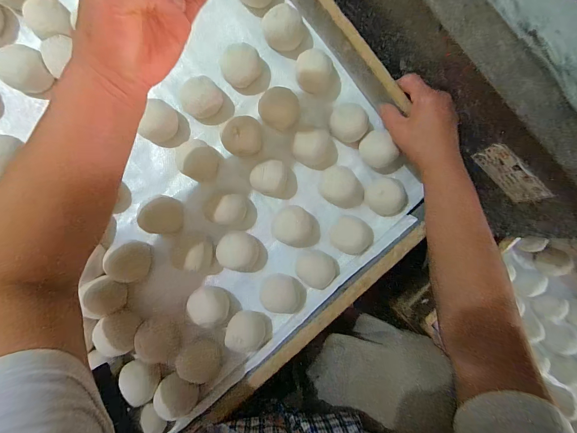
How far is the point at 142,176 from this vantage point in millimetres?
393

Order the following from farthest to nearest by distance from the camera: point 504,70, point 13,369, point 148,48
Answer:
point 504,70
point 148,48
point 13,369

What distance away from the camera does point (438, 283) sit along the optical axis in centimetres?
34.8

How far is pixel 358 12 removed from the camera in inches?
14.59

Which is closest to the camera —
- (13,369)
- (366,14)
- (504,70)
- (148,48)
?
(13,369)

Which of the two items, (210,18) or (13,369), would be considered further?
(210,18)

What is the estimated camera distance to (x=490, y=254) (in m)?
0.322

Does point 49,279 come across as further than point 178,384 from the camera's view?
No

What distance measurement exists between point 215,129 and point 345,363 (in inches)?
14.76

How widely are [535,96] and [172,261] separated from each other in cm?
45.3

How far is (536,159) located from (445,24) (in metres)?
0.184

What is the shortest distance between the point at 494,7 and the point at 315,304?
360 mm

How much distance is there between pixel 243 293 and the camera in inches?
15.98

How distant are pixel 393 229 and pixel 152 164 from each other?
0.358 m

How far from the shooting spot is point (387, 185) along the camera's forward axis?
14.91 inches

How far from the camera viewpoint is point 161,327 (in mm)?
377

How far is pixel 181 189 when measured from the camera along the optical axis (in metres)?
0.406

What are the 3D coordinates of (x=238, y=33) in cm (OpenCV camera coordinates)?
(-7.3, -26.5, 39.6)

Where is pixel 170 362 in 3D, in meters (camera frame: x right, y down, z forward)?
(-0.162, 0.200, 0.373)

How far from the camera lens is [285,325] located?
38.6 cm

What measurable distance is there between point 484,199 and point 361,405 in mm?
350

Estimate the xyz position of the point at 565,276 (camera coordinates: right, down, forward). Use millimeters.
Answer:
(538, 116, 529)
